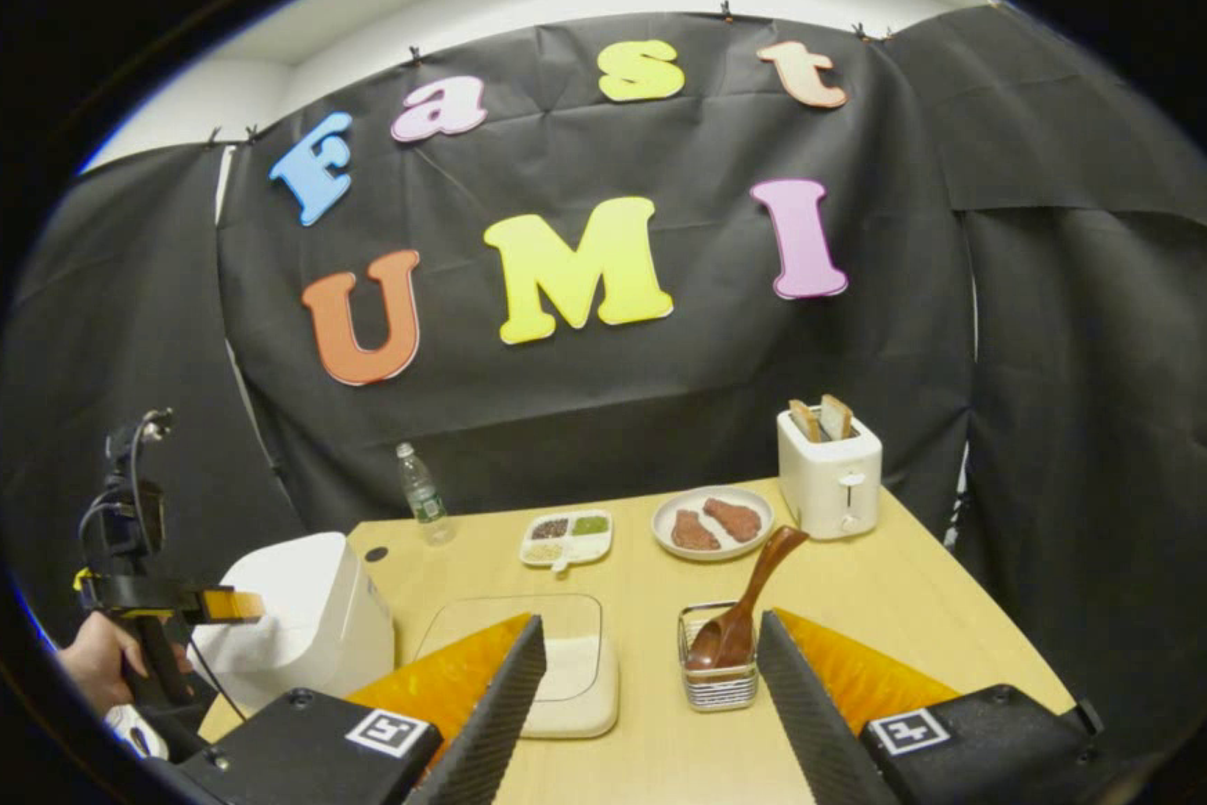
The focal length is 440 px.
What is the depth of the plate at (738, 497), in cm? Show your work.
True span ≈ 20.4 cm
Edge pixels: (653, 524), (773, 524)
Span in the image = 773 - 653 = 120 px
Depth = focal length * true span / span in the image = 440 * 20.4 / 120 = 74.8 cm
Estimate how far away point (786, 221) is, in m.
0.800
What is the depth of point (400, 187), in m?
0.705
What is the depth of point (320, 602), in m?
0.345
